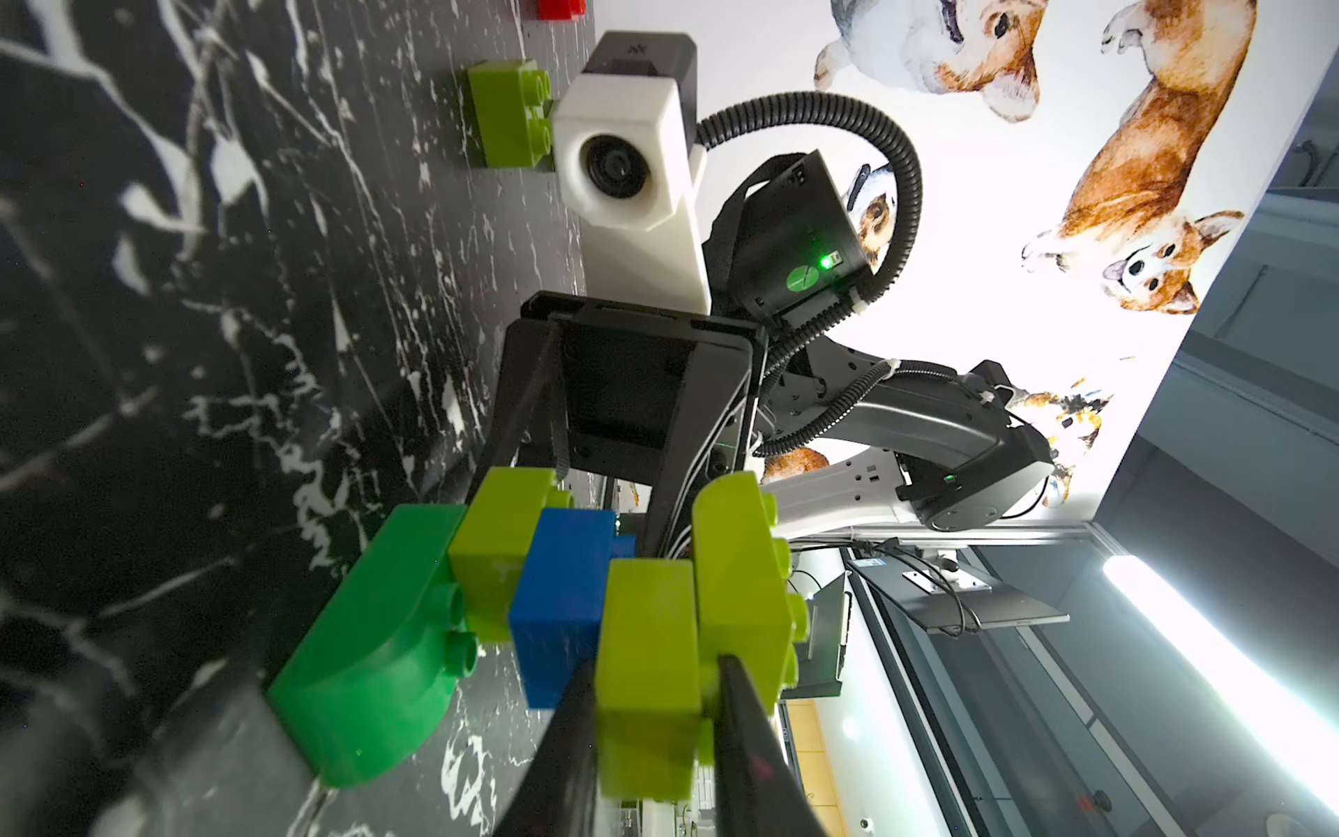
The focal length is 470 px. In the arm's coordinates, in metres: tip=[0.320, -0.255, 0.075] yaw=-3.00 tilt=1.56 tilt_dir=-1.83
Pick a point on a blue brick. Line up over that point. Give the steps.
Blue brick: pixel (560, 591)
Spot straight below the gripper: (422, 676)
Gap right in the image ≈ -0.002 m
Gap up in the image ≈ 0.015 m
Image right, in the arm's axes = (cos(yaw), sin(yaw)) = (cos(-3.00), sin(-3.00)) = (-0.990, -0.141)
Image up, in the arm's axes = (-sin(yaw), cos(yaw)) = (0.141, -0.990)
Move = gap right * image right + gap up * image up = -0.002 * (-0.990, -0.141) + 0.015 * (0.141, -0.990) = (0.004, -0.015) m
New position = tip + move = (0.320, -0.255) + (0.004, -0.015) = (0.324, -0.270) m
Distance to move = sqrt(0.004^2 + (-0.015)^2) = 0.016 m
Lined up before moving (within 0.02 m)? 0.016 < 0.02, so yes
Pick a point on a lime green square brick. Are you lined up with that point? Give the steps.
Lime green square brick: pixel (490, 547)
Spot straight below the gripper: (422, 676)
Gap right in the image ≈ 0.000 m
Gap up in the image ≈ 0.025 m
Image right, in the arm's axes = (cos(yaw), sin(yaw)) = (cos(-3.00), sin(-3.00)) = (-0.990, -0.141)
Image up, in the arm's axes = (-sin(yaw), cos(yaw)) = (0.141, -0.990)
Move = gap right * image right + gap up * image up = 0.000 * (-0.990, -0.141) + 0.025 * (0.141, -0.990) = (0.004, -0.025) m
New position = tip + move = (0.320, -0.255) + (0.004, -0.025) = (0.324, -0.280) m
Distance to move = sqrt(0.004^2 + (-0.025)^2) = 0.025 m
Lined up (within 0.02 m)? 0.025 >= 0.02, so no
